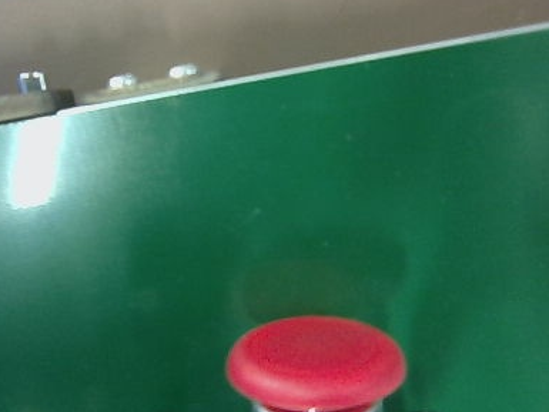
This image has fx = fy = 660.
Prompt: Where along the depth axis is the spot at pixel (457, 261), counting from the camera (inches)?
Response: The depth is 6.4 inches.

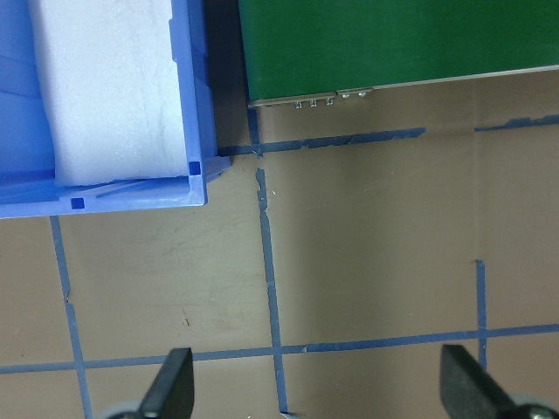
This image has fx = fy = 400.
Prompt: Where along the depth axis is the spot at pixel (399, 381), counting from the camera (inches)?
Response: The depth is 19.1 inches.

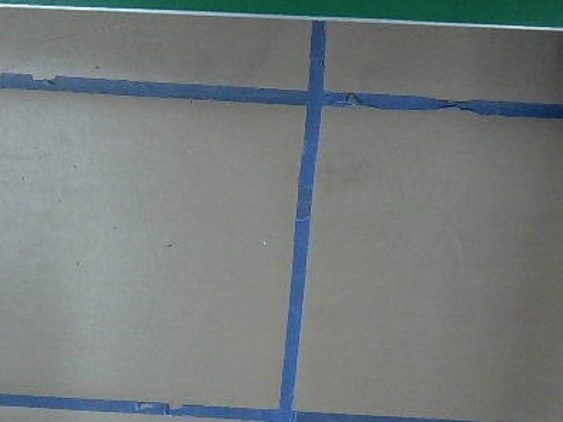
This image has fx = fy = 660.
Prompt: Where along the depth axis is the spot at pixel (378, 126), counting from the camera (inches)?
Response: The depth is 18.0 inches.

